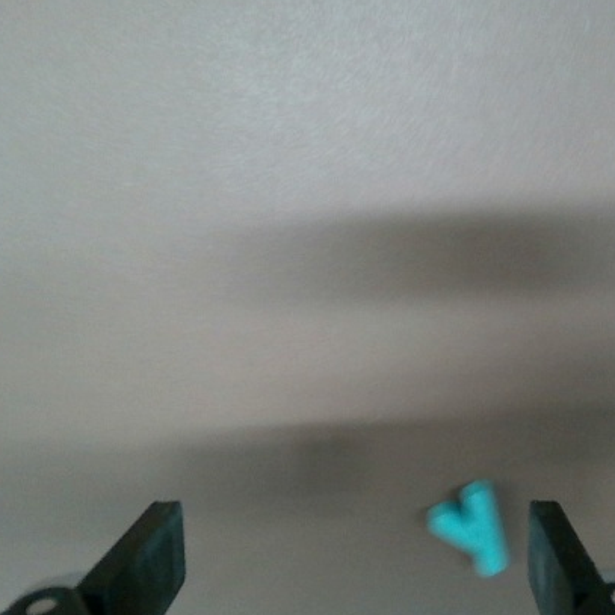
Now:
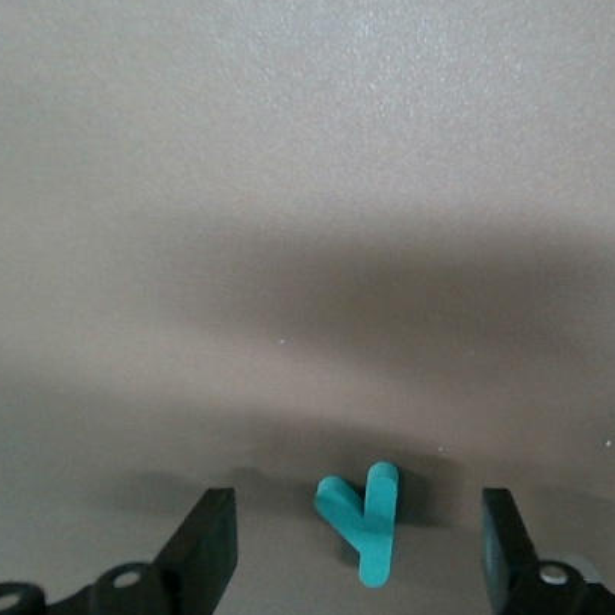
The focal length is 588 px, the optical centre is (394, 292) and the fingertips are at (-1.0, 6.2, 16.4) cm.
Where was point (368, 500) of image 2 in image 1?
[471, 512]
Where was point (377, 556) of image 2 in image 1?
[490, 551]
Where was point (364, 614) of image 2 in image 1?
[493, 597]
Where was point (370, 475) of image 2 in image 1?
[468, 493]
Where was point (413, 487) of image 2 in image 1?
[504, 490]
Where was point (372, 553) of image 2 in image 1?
[485, 550]
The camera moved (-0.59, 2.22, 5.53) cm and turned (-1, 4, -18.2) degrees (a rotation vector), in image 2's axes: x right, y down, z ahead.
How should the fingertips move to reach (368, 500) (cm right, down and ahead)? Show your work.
Same point in image 1: (471, 512)
Lens distortion: small
With the camera's turn undone = (471, 512) rotated by (1, -4, 18.2) degrees = (360, 506)
Disparity in x = 360 − 368 = -8 px, too small to triangulate
Depth by eye ≈ 15.9 cm
Right of the camera = (x − centre x) × depth ÷ focal length = (368 − 394) × 15.9 ÷ 588 = -0.7 cm
Down from the camera = (y − centre y) × depth ÷ focal length = (500 − 292) × 15.9 ÷ 588 = 5.6 cm
From the fingertips = (right, down, depth) − fingertips = (-0.7, 5.6, 15.9) − (-1.0, 6.2, 16.4) = (0.3, -0.6, -0.5) cm
Between the fingers? yes
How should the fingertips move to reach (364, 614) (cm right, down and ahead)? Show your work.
Same point in image 1: (493, 597)
Lens distortion: small, but the point shifts too little to triangulate reliably
Depth by eye ≈ 17.3 cm
Right of the camera = (x − centre x) × depth ÷ focal length = (364 − 394) × 17.3 ÷ 588 = -0.9 cm
Down from the camera = (y − centre y) × depth ÷ focal length = (614 − 292) × 17.3 ÷ 588 = 9.5 cm
From the fingertips = (right, down, depth) − fingertips = (-0.9, 9.5, 17.3) − (-1.0, 6.2, 16.4) = (0.1, 3.3, 0.9) cm
Between the fingers? no
